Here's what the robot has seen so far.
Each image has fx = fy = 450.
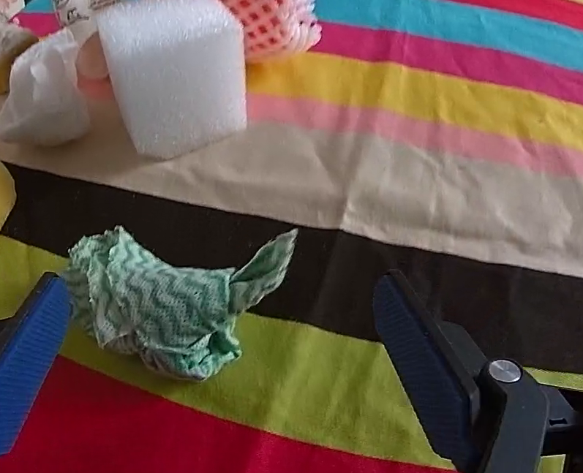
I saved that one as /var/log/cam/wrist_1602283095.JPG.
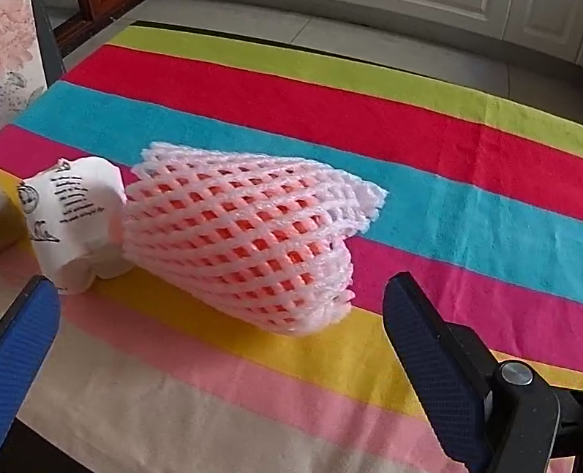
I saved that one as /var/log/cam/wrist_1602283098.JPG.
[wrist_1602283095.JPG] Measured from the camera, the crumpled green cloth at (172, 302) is 13.9cm away.
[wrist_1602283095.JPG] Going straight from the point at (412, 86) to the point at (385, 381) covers 17.1cm.
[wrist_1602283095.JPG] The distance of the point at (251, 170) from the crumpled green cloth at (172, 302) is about 9.6cm.
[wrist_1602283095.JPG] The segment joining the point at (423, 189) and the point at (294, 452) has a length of 13.0cm.
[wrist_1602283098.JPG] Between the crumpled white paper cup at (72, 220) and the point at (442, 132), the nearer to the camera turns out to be the crumpled white paper cup at (72, 220).
